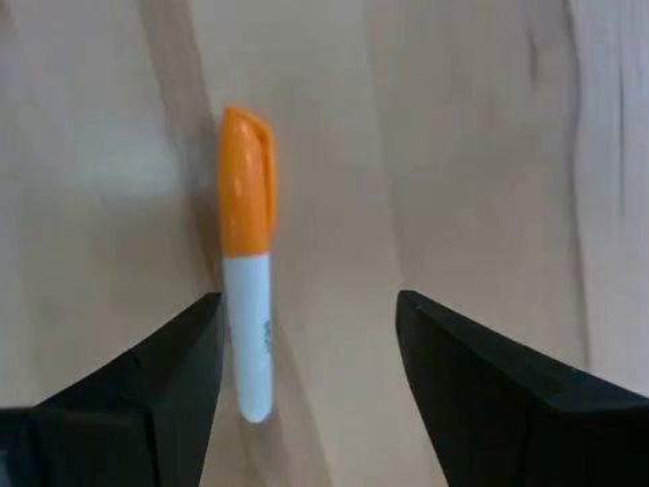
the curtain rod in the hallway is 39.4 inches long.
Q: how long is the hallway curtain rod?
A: 39.4 inches
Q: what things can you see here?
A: a marker, a wooden surface, black gripper fingers
Q: How far is the orange-capped white marker at x=248, y=271 from the end effector fingertips, in inches? Leave out the unit.
A: 0.9
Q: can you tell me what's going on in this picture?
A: a white marker with an orange cap is lying on a light wood surface between two black gripper fingers.
